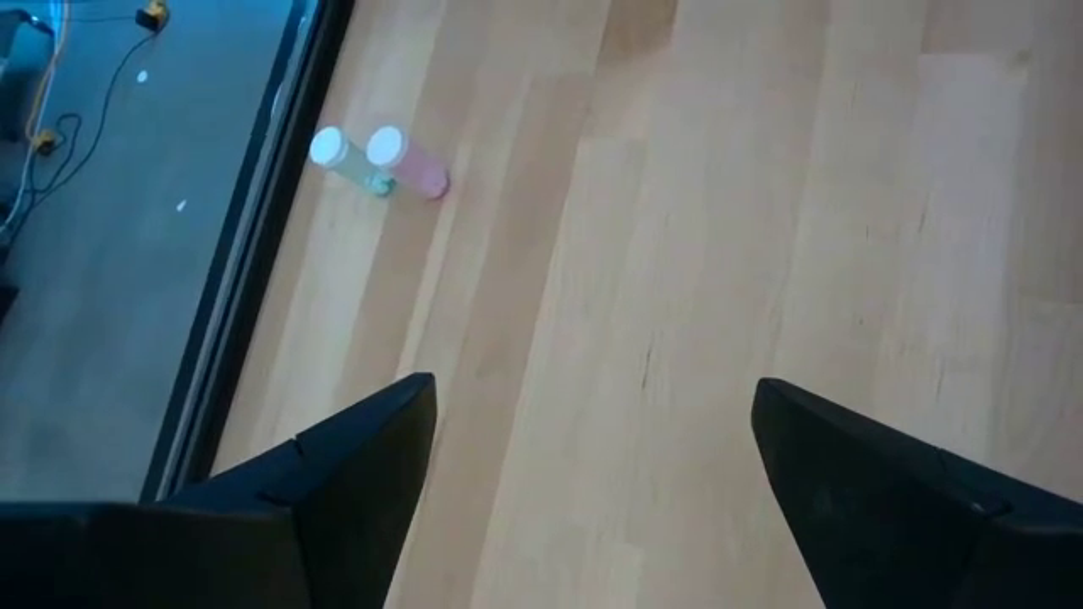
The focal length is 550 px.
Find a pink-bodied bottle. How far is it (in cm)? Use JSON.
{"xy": [396, 154], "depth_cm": 34.1}
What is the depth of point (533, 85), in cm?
38.9
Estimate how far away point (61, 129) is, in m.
2.410
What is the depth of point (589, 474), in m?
0.315
